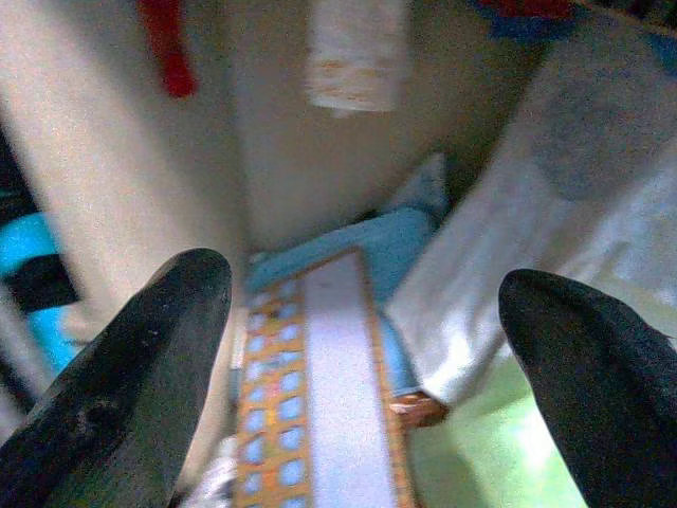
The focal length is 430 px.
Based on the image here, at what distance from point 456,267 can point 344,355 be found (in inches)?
7.45

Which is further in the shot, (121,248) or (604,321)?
(121,248)

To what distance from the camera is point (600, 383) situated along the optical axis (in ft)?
0.219

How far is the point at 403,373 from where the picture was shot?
536 millimetres

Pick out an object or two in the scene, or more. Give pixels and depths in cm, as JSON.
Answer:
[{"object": "flat framed board", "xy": [317, 393], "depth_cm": 56.4}]

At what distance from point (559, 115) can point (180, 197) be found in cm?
39.6

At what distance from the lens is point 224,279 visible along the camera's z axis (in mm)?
96

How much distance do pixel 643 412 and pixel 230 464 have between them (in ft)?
1.936

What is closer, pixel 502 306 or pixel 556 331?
pixel 556 331

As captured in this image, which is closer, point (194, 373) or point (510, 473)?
point (194, 373)

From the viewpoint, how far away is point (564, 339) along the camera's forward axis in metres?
0.077

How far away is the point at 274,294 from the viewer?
0.723m

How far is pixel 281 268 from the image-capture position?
2.473ft

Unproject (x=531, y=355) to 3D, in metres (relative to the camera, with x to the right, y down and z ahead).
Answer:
(0.039, 0.021, 0.089)

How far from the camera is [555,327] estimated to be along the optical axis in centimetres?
8.0

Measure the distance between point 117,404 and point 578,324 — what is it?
72 mm

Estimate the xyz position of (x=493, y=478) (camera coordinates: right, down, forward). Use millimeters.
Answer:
(125, 186, 355)

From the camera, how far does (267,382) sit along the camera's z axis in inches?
24.15
